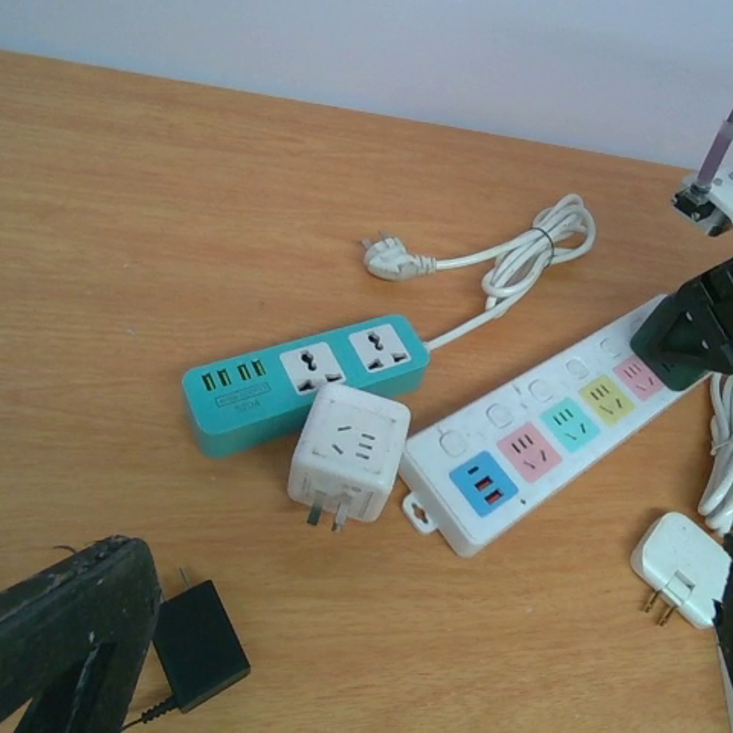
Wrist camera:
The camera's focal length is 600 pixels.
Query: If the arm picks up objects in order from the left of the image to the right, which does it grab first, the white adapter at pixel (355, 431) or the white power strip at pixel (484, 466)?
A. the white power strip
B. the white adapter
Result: B
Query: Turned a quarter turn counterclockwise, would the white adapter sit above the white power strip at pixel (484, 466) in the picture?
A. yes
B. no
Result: B
